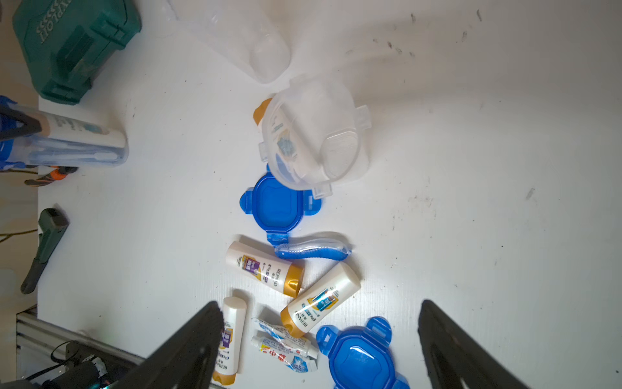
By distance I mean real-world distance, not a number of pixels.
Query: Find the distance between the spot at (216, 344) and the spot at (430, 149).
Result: About 27.7 cm
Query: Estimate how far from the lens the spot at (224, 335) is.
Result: About 32.7 cm
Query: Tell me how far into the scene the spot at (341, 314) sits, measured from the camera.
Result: About 30.2 cm
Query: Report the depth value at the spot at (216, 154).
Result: About 35.8 cm
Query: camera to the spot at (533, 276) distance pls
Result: About 24.0 cm
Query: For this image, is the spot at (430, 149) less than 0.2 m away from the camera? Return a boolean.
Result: False
